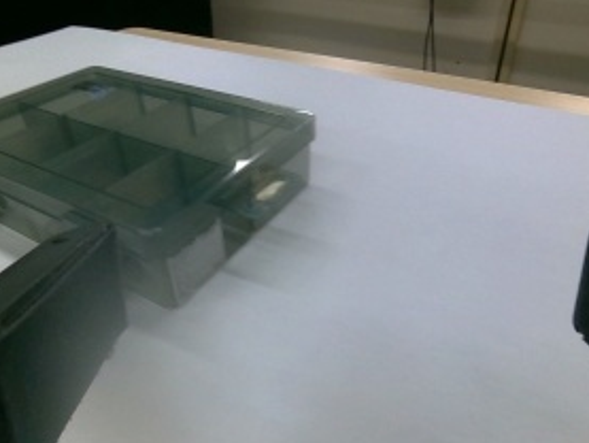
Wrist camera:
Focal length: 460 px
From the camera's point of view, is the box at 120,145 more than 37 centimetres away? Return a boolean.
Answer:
False
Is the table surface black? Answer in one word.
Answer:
No
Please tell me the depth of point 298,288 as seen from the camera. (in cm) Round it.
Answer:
22 centimetres.
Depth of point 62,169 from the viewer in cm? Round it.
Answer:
23 centimetres.
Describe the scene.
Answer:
A translucent, greenish compartment box sits on a white table with a light wood-coloured edge. Dark objects, probably parts of the gripper, show at the left and right edges. Behind the table are a pale background with thin dark lines and a dark area at the upper left.
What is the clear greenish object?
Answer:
It is a plastic organizer box with several compartments.
